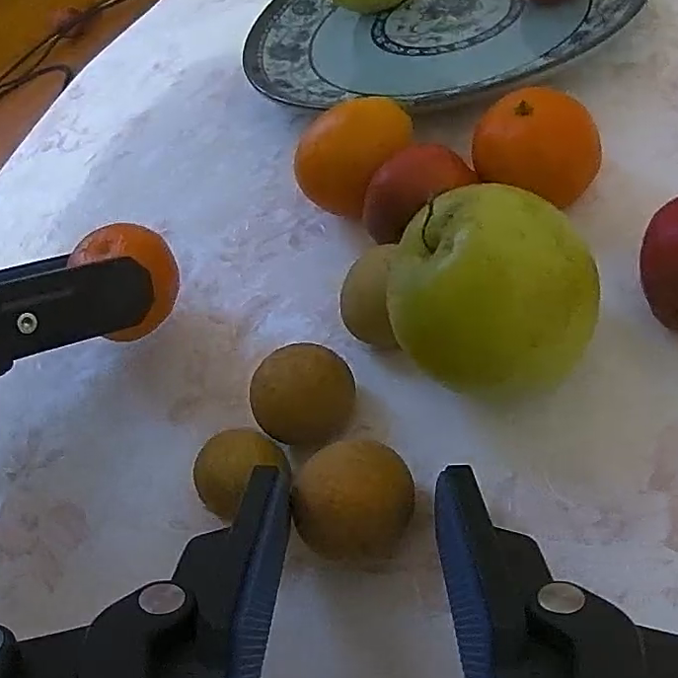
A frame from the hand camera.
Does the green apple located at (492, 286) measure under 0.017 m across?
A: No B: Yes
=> A
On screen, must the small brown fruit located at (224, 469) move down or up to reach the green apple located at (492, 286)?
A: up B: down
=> A
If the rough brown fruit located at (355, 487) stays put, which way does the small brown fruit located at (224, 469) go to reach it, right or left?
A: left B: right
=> B
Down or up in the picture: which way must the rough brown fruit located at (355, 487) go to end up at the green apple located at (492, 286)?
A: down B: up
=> B
